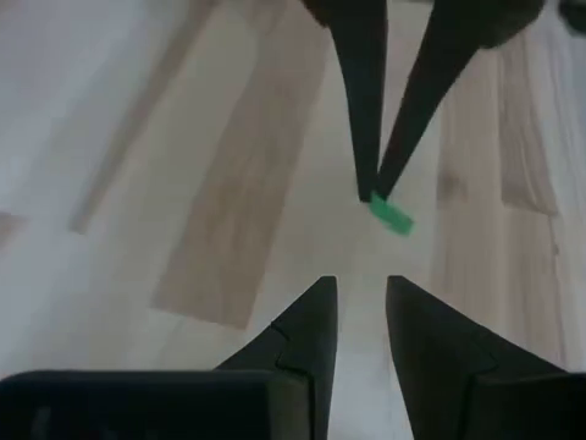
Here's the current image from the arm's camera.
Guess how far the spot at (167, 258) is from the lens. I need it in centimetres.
20.0 centimetres
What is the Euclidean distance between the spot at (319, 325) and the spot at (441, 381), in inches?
0.9 inches
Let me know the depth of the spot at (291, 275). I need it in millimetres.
203 millimetres
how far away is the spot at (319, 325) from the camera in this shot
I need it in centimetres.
7.5 centimetres
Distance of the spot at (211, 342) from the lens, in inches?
7.2 inches
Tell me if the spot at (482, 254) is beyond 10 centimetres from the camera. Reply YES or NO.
YES
